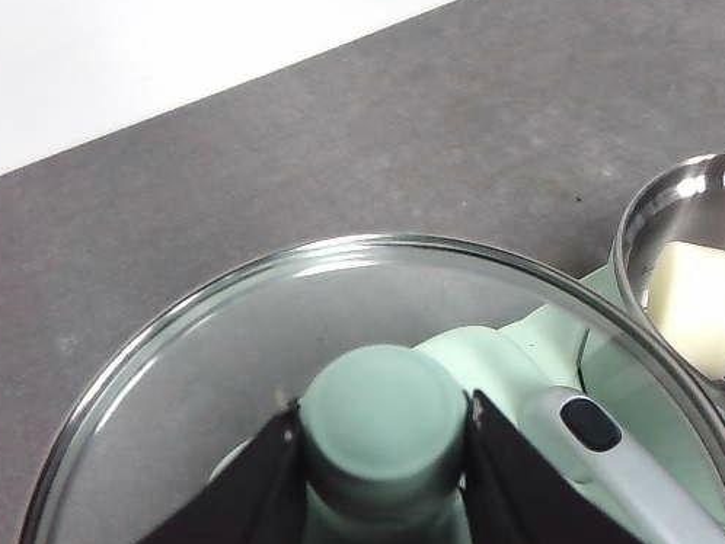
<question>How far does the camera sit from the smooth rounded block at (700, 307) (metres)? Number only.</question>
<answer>0.290</answer>
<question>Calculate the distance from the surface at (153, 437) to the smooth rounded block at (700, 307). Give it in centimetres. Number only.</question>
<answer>23.7</answer>
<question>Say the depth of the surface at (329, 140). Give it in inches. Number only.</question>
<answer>21.8</answer>
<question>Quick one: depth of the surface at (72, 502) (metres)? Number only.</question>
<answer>0.153</answer>
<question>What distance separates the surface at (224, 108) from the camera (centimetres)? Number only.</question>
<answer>59.3</answer>
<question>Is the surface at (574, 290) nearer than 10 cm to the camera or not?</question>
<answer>No</answer>
